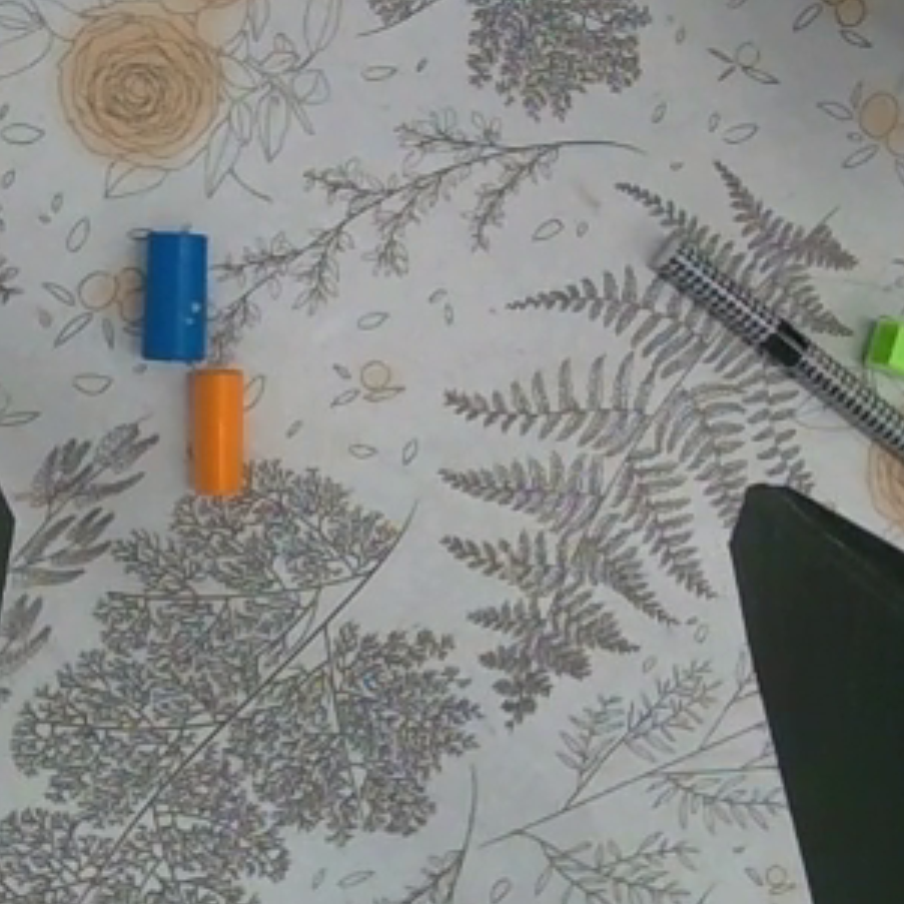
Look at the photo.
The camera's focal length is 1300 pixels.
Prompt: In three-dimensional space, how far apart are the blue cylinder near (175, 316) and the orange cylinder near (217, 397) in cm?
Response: Approximately 2 cm

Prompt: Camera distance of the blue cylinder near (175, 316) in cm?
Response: Approximately 31 cm

